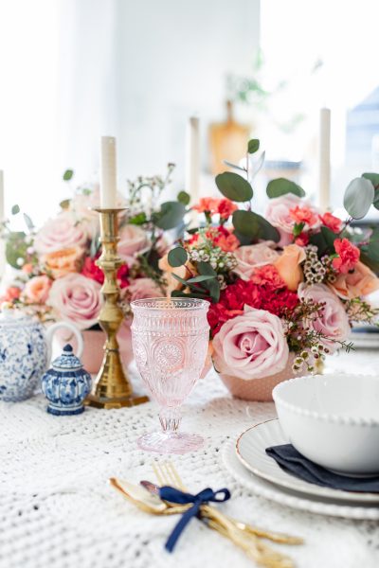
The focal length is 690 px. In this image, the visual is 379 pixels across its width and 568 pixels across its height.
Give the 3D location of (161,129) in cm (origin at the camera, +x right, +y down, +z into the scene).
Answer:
(-17, -93, 418)

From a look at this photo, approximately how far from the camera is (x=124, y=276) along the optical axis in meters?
1.22

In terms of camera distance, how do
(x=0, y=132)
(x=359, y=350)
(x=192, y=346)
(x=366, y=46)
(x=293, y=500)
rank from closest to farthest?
(x=293, y=500) < (x=192, y=346) < (x=359, y=350) < (x=0, y=132) < (x=366, y=46)

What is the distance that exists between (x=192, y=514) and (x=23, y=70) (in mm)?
2726

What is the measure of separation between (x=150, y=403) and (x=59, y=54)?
2483 mm

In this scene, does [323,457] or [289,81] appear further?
[289,81]

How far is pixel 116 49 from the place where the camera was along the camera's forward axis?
3902 millimetres

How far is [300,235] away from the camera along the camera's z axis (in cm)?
108

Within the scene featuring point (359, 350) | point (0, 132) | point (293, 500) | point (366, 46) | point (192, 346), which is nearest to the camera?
point (293, 500)

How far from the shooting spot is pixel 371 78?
4.25 m

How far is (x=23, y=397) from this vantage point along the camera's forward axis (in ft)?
3.64

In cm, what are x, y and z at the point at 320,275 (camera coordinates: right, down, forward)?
(20, -1, 105)

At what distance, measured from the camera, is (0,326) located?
1.08 metres

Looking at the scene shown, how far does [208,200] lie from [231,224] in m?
0.06

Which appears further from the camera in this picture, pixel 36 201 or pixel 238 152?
pixel 238 152

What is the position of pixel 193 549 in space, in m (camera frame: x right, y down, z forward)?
(0.00, 0.23, 0.61)

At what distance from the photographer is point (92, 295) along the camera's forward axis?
119 cm

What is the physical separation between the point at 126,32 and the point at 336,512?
3752 millimetres

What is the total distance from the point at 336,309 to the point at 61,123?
8.07ft

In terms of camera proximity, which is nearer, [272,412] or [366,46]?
[272,412]

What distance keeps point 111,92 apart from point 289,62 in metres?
1.23

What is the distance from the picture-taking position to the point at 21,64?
2.99 m

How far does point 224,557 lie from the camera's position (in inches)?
23.5
